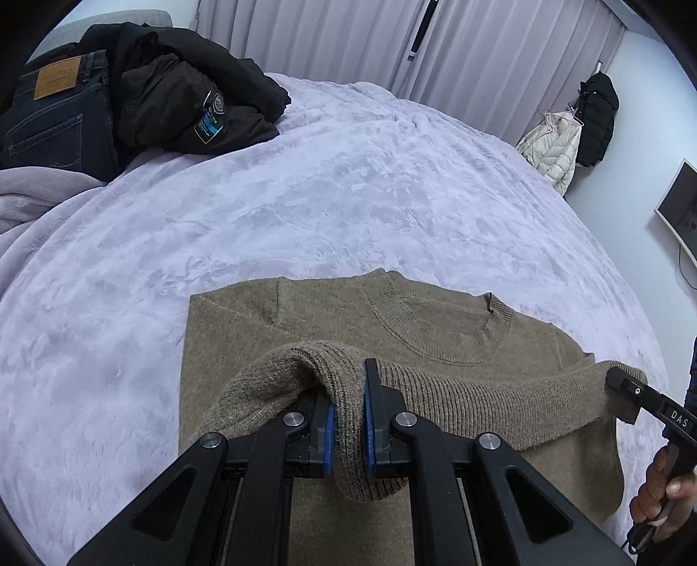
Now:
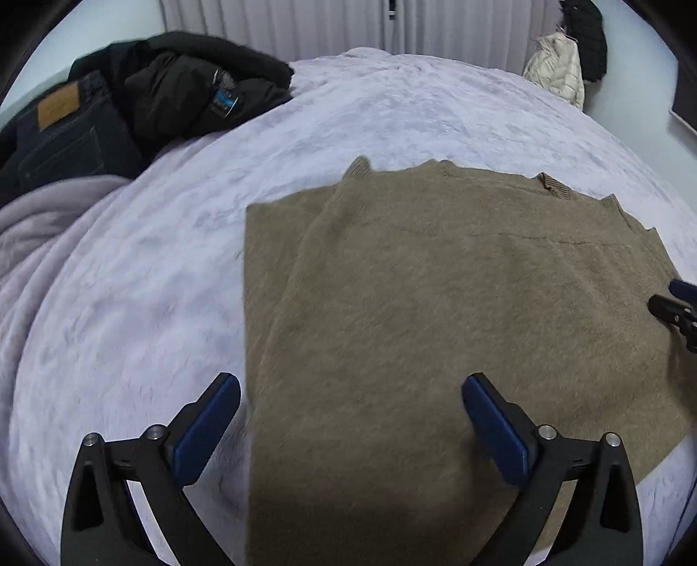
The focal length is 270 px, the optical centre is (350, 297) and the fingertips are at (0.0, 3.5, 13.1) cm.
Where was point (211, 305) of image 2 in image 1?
[153, 385]
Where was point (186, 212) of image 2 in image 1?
[141, 261]
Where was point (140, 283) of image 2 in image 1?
[94, 332]
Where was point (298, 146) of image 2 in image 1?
[260, 213]
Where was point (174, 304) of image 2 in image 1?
[121, 371]
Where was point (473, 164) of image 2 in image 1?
[423, 275]
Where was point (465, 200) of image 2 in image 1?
[397, 328]
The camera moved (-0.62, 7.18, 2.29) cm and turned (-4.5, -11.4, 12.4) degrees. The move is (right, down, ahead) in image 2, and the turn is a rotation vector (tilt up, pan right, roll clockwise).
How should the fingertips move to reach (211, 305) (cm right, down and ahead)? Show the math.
Match in image 1: (153, 385)
Lens distortion: too large to triangulate
Depth: about 15.5 cm
Right of the camera: about -8.8 cm
Down from the camera: about 0.5 cm
Offset = (right, down, depth) - fingertips = (-8.8, 0.5, 15.5) - (0.0, 3.5, 13.1) = (-8.8, -3.0, 2.4) cm
If I closed now, would that point be between the fingertips? no
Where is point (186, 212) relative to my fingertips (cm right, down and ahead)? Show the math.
Match in image 1: (141, 261)
Lens distortion: too large to triangulate
Depth: about 22.1 cm
Right of the camera: about -16.2 cm
Down from the camera: about -8.4 cm
Offset = (right, down, depth) - fingertips = (-16.2, -8.4, 22.1) - (0.0, 3.5, 13.1) = (-16.2, -11.9, 9.0) cm
If I closed now, would that point be between the fingertips? no
